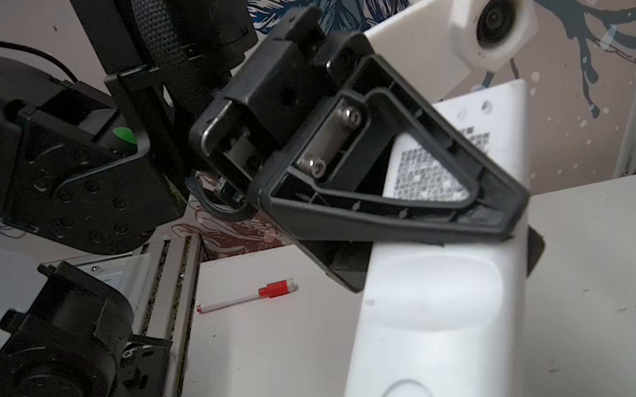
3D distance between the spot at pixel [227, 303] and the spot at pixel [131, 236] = 10.9 in
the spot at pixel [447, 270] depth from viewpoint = 4.3 in
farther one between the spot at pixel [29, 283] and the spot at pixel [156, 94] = the spot at pixel [29, 283]
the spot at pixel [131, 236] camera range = 9.2 in
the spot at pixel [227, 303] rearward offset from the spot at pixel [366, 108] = 13.7 in
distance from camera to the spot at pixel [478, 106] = 5.4 in
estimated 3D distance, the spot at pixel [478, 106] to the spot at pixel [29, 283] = 11.5 in
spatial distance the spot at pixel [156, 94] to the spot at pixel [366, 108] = 4.6 in
